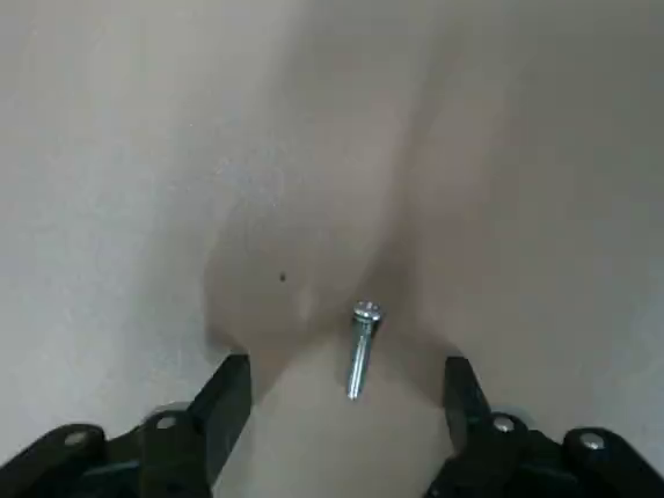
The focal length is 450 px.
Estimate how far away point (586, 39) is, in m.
0.13
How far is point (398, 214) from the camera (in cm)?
14.2
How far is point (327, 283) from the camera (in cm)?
14.6
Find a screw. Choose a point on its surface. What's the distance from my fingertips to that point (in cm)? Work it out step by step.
Where the fingertips would meet: pixel (349, 372), depth ≈ 15.6 cm
Screw: pixel (362, 350), depth ≈ 14.9 cm
Ahead = object depth - fingertip depth = 14.9 - 15.6 = -0.7 cm
Right of the fingertips ≈ 0.5 cm
Down from the fingertips ≈ -0.9 cm
Total distance = √(ahead² + right² + down²) = √((-0.7)² + 0.5² + (-0.9)²) = 1.2 cm
